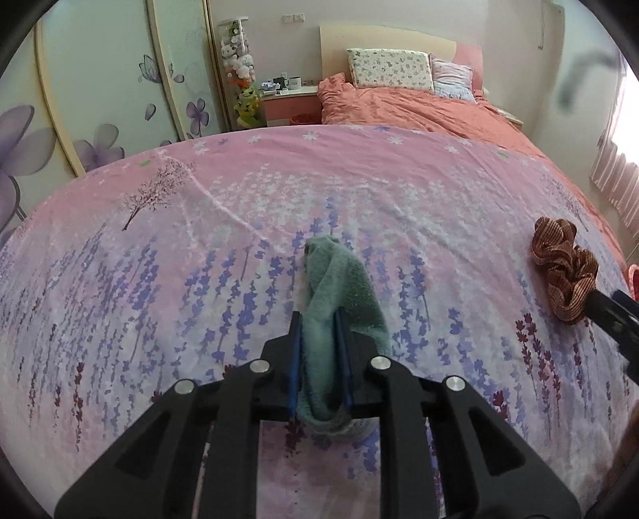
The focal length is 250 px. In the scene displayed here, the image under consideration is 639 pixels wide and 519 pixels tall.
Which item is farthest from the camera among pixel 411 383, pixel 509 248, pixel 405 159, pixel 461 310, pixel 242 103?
pixel 242 103

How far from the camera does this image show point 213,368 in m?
0.11

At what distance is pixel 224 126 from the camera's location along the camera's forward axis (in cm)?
181.9

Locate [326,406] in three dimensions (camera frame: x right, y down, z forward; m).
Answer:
(0.003, 0.058, 0.086)

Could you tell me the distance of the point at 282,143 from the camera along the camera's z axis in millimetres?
272

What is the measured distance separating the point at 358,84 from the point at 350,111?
62.9cm

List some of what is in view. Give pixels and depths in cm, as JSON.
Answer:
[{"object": "pink flowered cover", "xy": [199, 240], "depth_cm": 17.5}, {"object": "green fuzzy cloth", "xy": [338, 275], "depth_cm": 12.2}]

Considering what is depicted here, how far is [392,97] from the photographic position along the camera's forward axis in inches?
50.24

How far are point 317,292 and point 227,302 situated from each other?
59mm

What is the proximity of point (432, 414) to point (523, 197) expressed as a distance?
0.27m

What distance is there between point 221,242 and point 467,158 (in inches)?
11.56

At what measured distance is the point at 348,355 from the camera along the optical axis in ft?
0.27

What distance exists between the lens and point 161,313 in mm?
134

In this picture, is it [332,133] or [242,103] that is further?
[242,103]

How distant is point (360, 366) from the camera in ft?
0.26

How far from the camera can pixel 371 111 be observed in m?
1.06

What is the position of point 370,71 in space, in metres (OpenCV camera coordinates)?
(0.377, -1.368, 1.365)

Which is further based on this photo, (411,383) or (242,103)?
(242,103)
